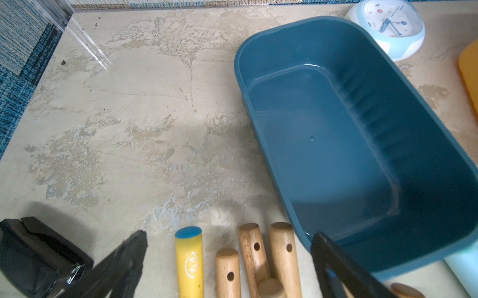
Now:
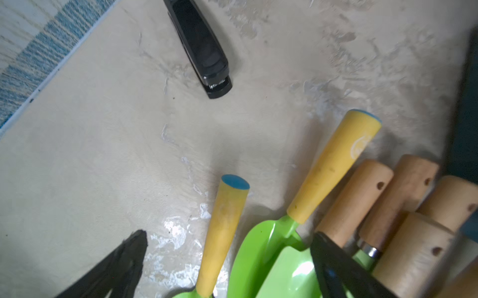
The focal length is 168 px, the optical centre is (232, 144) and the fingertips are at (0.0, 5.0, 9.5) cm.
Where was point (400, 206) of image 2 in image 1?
[253, 281]
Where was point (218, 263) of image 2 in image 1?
out of view
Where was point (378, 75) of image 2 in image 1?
[203, 165]
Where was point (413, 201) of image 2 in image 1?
[258, 269]
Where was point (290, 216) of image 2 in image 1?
out of view
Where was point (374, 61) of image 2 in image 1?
[196, 157]
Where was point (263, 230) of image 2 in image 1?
out of view
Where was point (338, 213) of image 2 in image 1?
out of view
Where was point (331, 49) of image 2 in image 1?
[161, 170]
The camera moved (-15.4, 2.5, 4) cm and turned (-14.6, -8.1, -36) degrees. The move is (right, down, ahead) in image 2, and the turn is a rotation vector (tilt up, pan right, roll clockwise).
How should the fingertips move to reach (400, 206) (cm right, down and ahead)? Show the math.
Match in image 1: (253, 281)
Lens distortion: small
Without the rotation = (253, 281) rotated by (14.6, 8.1, 36) degrees = (210, 218)
Disparity in x = 210 - 400 = -190 px
Pixels from centre = 210 - 232 = -22 px
Depth = (focal length · move right - pixels from centre · move ahead) / disparity = (168 · (-15.4) - (-22) · 4) / (-190) = (-2587.2 - (-88)) / (-190) = -2499.2 / (-190) = 13.2 cm
Right of the camera ≈ 13.3 cm
Down from the camera ≈ 4.6 cm
From the fingertips = (right, down, depth) - fingertips = (13.3, 4.6, 13.2) - (0.0, 5.0, 9.5) = (13.3, -0.4, 3.7) cm
Would closing now pinch that exact spot? no
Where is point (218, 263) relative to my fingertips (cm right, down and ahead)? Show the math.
Match in image 1: out of view, so can't triangulate
Depth ≈ 14.3 cm
Right of the camera ≈ -1.2 cm
Down from the camera ≈ 9.5 cm
From the fingertips = (right, down, depth) - fingertips = (-1.2, 9.5, 14.3) - (0.0, 5.0, 9.5) = (-1.2, 4.5, 4.8) cm
Would closing now pinch that exact spot? no
